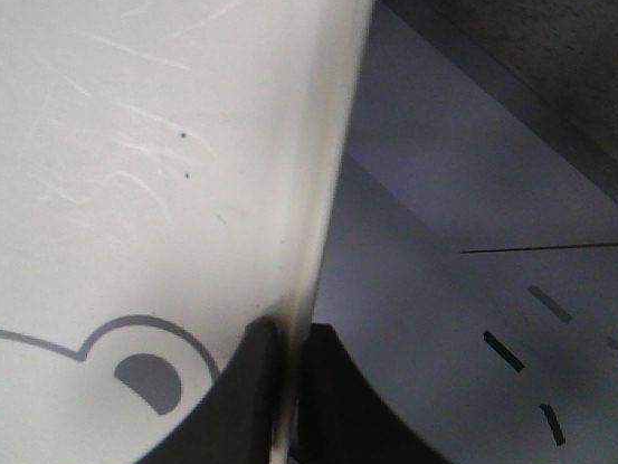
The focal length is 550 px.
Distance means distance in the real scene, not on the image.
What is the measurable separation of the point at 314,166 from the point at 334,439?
57 millimetres

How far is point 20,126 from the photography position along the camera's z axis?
0.12 metres

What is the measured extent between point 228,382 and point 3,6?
85 millimetres

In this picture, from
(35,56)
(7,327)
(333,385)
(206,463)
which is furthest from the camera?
(7,327)

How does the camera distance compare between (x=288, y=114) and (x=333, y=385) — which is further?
(x=288, y=114)

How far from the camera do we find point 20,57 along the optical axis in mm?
112

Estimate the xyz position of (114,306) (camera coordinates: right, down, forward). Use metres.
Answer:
(-0.047, 0.018, 0.134)

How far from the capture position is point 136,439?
5.51 inches

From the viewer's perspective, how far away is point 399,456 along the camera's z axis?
0.07 metres

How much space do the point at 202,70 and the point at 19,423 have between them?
10.2 centimetres

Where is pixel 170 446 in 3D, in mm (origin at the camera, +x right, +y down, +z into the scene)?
(-18, 28, 72)

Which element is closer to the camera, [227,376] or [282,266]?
[227,376]

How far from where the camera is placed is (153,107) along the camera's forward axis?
11.3cm

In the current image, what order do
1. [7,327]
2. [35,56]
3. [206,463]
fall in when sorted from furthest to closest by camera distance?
[7,327], [35,56], [206,463]

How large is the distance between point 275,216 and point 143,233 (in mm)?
33

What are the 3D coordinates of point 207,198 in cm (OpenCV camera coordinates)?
(-2.2, -0.7, 12.0)

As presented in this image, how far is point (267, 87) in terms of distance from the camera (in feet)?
0.36

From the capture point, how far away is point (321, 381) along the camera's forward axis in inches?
3.59

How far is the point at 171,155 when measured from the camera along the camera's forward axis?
11.7cm

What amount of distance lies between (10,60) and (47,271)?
4.9 centimetres

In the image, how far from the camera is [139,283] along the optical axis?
132mm

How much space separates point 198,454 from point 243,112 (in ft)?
0.22
